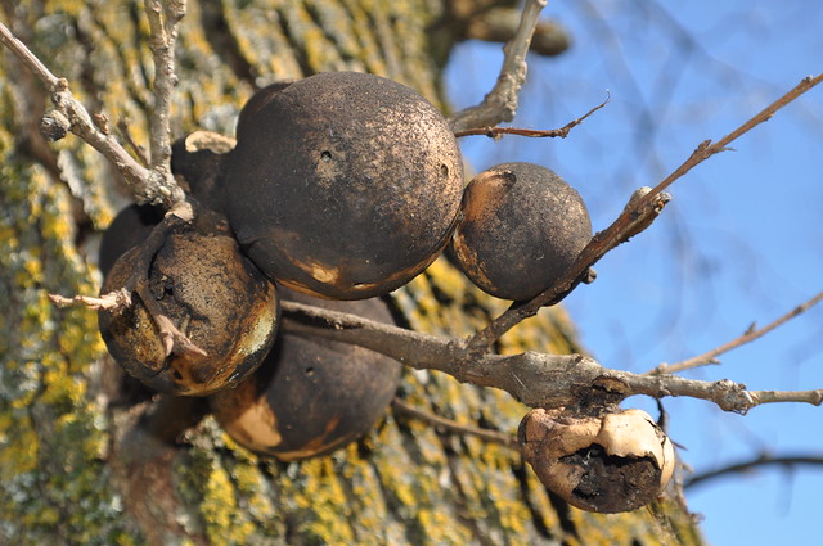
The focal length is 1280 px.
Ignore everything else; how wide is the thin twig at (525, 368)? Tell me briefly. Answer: Something like 0.8cm.
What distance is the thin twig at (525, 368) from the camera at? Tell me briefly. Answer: 21.6cm.
